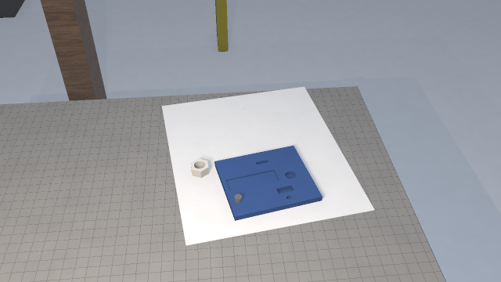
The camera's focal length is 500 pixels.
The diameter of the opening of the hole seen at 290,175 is 2.0 cm.
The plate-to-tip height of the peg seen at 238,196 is 1.0 cm.
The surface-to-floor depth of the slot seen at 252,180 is 0.4 cm.
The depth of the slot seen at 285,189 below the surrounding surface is 1.0 cm.
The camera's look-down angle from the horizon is 40°.
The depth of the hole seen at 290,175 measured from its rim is 0.8 cm.
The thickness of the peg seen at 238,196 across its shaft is 1.3 cm.
